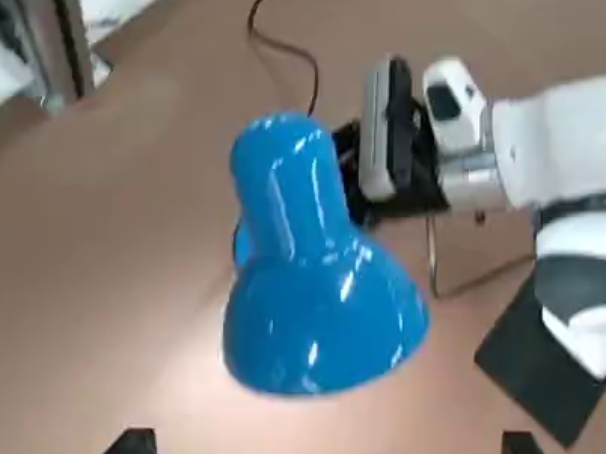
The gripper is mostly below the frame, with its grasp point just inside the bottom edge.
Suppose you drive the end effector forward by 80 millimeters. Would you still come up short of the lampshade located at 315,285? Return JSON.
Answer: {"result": true}
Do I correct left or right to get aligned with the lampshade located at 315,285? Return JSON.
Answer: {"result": "left"}
